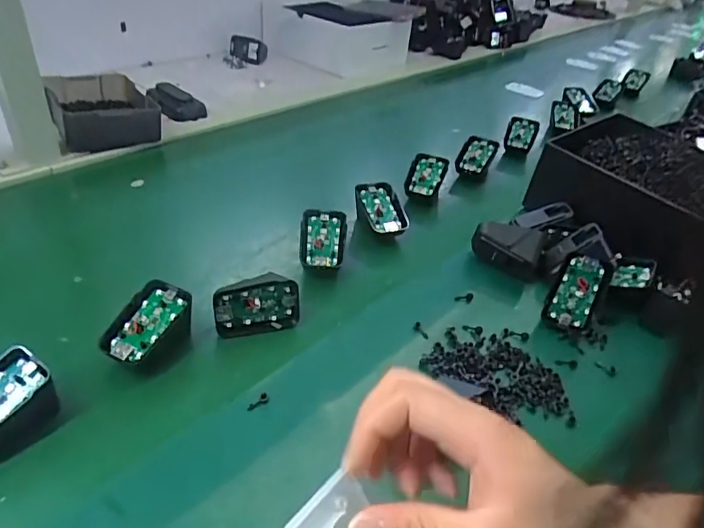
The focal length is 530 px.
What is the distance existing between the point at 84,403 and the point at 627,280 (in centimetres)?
47.4

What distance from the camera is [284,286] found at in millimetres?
441

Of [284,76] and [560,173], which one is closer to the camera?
[560,173]

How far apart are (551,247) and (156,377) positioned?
39.2 cm

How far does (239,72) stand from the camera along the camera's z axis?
937 millimetres

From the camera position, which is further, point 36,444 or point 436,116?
point 436,116

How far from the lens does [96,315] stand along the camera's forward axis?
2.170ft

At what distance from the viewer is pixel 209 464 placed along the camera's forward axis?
347 mm

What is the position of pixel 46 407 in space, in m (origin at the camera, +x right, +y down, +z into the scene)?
(-0.202, 0.095, 0.350)

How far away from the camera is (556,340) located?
0.47 m

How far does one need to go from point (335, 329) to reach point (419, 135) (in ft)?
1.84

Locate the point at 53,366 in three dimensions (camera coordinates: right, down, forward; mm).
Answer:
(-217, 75, 386)

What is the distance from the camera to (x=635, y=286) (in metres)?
0.50

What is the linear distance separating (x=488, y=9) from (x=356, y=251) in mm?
1011

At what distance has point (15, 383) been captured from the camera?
1.136ft

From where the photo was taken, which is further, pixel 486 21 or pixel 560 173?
pixel 486 21

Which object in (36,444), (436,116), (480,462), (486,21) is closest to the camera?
(480,462)

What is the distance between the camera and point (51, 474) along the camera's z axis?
328mm

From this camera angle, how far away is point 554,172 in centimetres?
61.2

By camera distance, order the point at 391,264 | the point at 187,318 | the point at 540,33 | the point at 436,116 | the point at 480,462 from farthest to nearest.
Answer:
the point at 540,33 > the point at 436,116 > the point at 391,264 > the point at 187,318 > the point at 480,462

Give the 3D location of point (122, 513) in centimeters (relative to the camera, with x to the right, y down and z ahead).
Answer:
(-13.5, 14.7, 31.3)

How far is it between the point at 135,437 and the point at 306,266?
210 millimetres

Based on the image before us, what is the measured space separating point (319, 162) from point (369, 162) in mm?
89
